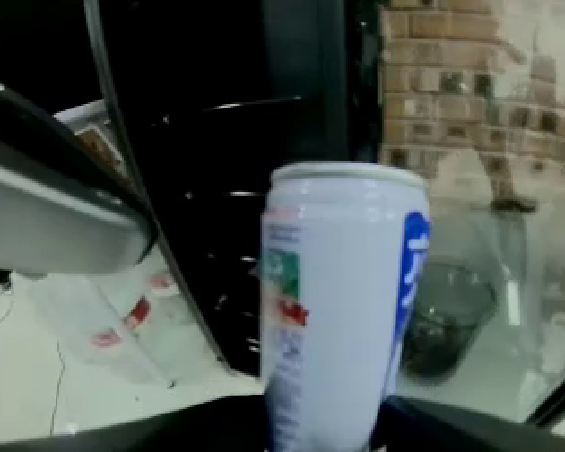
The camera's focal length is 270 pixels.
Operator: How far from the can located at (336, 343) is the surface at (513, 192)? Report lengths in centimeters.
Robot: 73.6 centimetres.
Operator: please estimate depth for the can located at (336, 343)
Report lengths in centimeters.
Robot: 6.3 centimetres.
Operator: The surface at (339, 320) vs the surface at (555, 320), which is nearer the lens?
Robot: The surface at (339, 320).
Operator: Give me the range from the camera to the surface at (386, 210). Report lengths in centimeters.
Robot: 6.4 centimetres.
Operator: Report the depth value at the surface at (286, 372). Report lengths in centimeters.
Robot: 7.1 centimetres.
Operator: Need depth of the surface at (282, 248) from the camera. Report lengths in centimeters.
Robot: 7.2 centimetres.
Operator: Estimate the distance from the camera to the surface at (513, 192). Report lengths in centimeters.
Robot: 53.4 centimetres.
